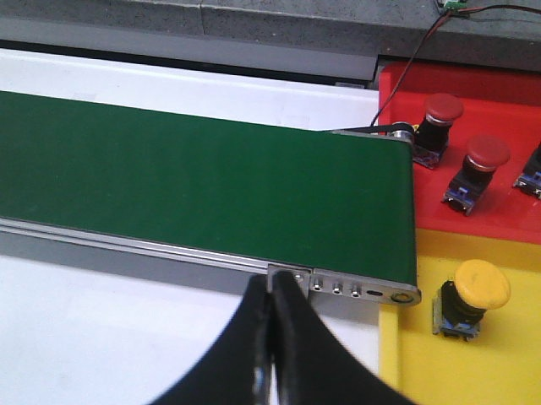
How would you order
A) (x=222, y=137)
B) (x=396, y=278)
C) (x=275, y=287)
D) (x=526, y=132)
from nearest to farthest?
1. (x=275, y=287)
2. (x=396, y=278)
3. (x=222, y=137)
4. (x=526, y=132)

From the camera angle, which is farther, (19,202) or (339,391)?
(19,202)

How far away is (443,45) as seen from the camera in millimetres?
480

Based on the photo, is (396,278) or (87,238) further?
(87,238)

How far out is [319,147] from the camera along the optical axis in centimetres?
38.8

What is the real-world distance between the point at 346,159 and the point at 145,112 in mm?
203

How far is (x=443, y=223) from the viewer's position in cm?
38.0

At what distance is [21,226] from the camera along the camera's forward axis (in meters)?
0.339

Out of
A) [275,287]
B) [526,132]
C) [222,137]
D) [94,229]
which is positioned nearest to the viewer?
[275,287]

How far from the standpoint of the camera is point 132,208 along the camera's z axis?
0.343 meters

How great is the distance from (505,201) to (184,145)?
0.328 m

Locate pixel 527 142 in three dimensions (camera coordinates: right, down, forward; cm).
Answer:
(30.0, -5.9, 48.6)

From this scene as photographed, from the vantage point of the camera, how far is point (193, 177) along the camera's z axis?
364 mm

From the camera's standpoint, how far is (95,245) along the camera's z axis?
337 mm

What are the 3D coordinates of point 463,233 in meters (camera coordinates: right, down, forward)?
(0.174, 0.036, 0.373)

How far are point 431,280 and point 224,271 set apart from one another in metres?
0.187

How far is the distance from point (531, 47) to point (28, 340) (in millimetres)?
575

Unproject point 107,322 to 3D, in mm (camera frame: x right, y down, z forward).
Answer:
(-136, 111, 356)

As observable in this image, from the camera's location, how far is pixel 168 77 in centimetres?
57.1

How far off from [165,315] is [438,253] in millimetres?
253

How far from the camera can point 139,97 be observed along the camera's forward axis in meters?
0.545

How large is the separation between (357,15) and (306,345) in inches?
18.93

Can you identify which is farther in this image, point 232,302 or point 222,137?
point 222,137
